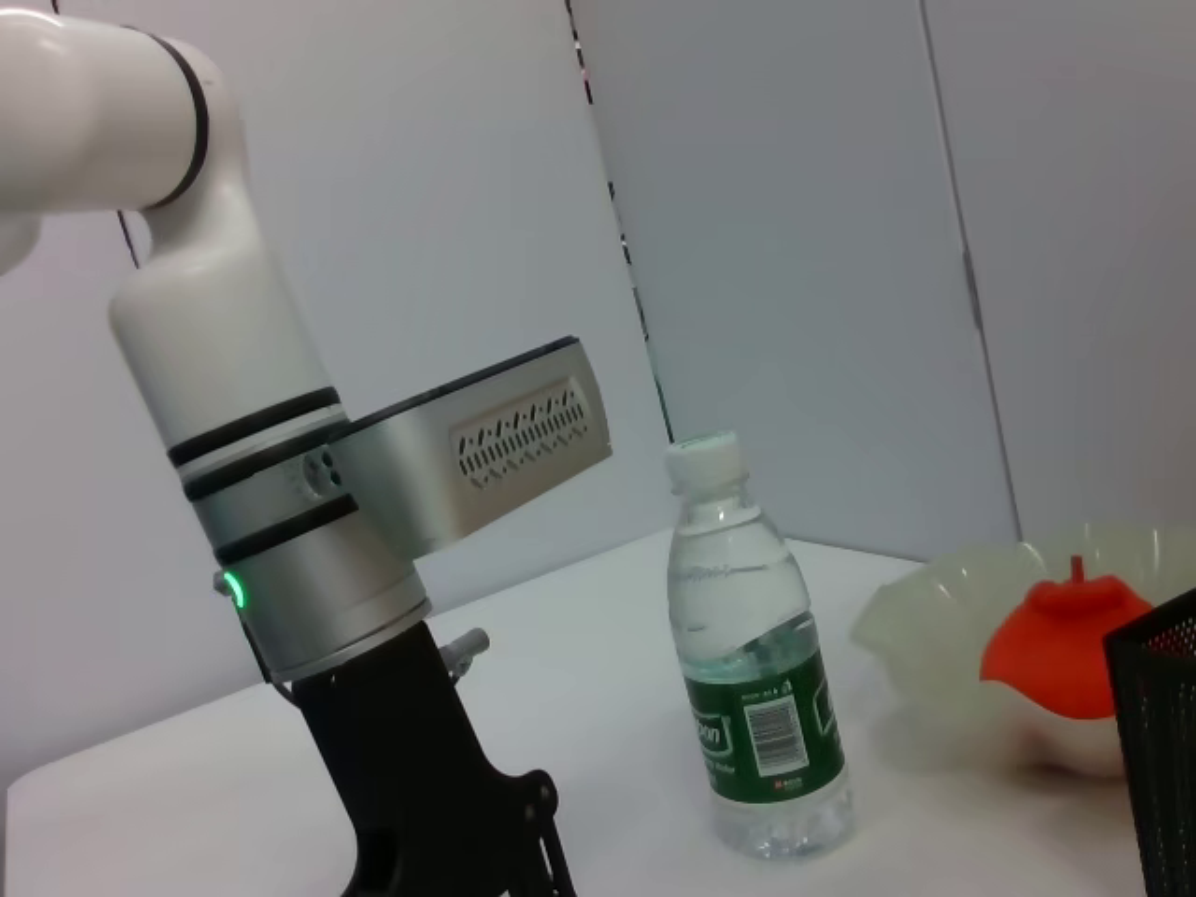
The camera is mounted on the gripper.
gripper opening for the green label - 5.7 centimeters
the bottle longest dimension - 17.8 centimeters
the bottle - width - 5.8 centimeters
